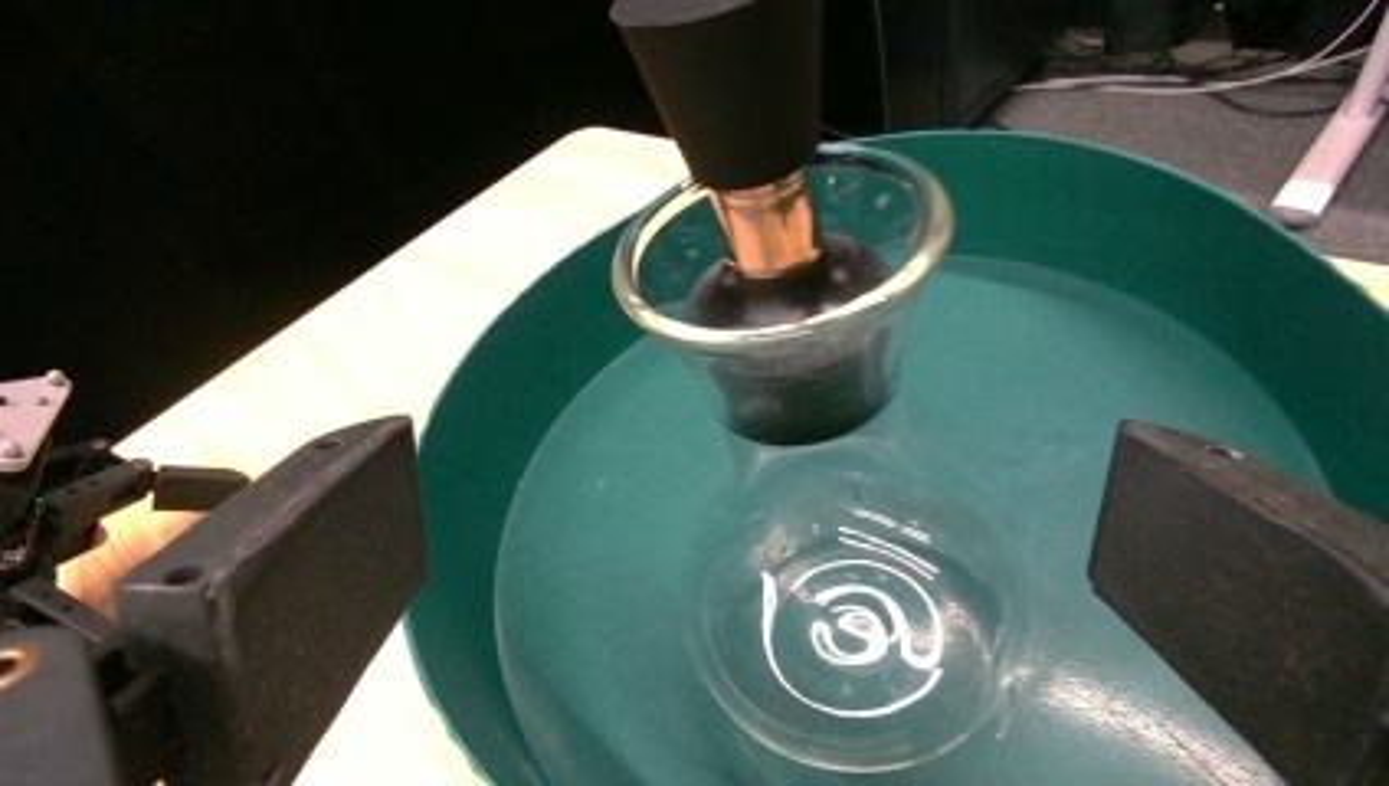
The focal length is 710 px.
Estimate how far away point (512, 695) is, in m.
0.22
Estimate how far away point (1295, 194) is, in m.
1.20
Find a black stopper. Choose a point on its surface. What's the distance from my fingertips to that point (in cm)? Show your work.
Where the fingertips would meet: at (749, 434), depth ≈ 11.2 cm
Black stopper: at (725, 54), depth ≈ 8.5 cm
Forward = object depth − fingertip depth = 8.5 − 11.2 = -2.7 cm
Right of the fingertips ≈ -0.5 cm
Down from the fingertips ≈ -4.7 cm
Straight-line distance = √(forward² + right² + down²) = √((-2.7)² + (-0.5)² + (-4.7)²) = 5.4 cm
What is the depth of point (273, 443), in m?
0.41
